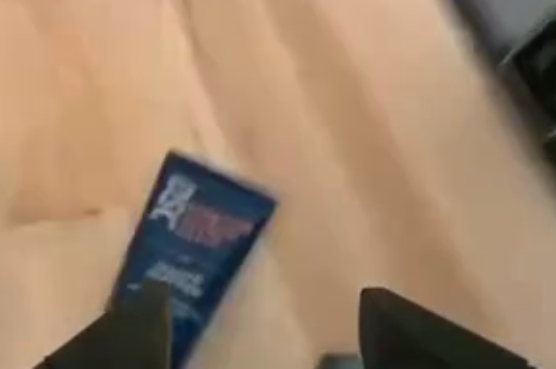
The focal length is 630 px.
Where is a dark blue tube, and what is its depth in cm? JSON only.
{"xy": [195, 241], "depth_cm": 22.7}
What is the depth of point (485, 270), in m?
0.271
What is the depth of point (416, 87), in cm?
30.7
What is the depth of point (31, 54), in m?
0.259
